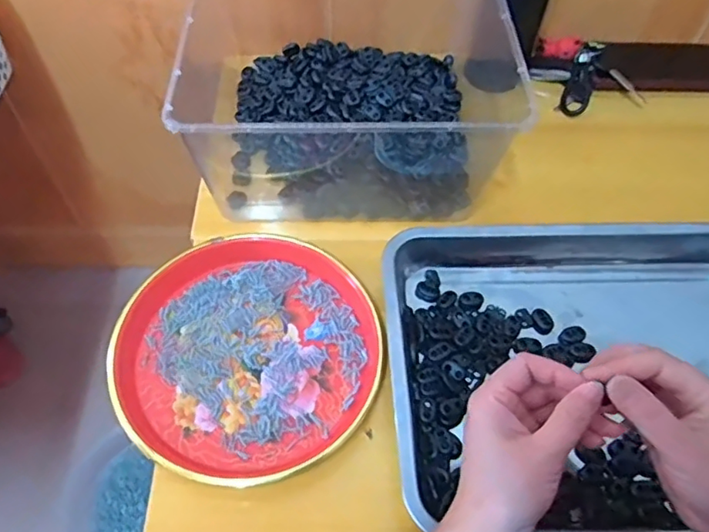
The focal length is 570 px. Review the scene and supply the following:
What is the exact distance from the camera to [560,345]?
527mm

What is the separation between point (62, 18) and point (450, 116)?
504 millimetres

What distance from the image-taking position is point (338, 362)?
1.610ft

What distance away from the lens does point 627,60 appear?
78.4cm

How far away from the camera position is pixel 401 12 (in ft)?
2.279

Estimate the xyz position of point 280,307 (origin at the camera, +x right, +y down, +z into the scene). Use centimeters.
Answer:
(-6.8, 3.7, 51.7)

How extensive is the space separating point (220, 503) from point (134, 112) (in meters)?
0.611

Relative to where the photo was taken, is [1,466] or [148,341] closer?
[148,341]

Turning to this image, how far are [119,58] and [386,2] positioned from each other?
1.185 feet

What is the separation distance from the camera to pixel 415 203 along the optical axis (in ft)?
1.880

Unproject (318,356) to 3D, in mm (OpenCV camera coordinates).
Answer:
(-31, 78, 493)

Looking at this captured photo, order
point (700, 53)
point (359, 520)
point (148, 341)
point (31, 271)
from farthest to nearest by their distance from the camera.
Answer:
1. point (31, 271)
2. point (700, 53)
3. point (148, 341)
4. point (359, 520)

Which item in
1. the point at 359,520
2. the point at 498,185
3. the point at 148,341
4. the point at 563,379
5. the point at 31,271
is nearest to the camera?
the point at 563,379

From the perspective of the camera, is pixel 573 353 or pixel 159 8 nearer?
pixel 573 353

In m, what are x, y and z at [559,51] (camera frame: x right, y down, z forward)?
(0.259, -0.273, 0.752)

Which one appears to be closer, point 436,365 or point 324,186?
point 436,365

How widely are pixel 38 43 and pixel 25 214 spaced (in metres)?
0.402

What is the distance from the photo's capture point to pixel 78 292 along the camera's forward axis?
1118 mm

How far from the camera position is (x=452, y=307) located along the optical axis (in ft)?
1.740

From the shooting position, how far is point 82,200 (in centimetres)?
97.3

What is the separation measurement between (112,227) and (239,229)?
0.571m

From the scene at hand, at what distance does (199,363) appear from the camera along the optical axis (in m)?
0.480

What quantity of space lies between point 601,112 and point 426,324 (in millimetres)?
400
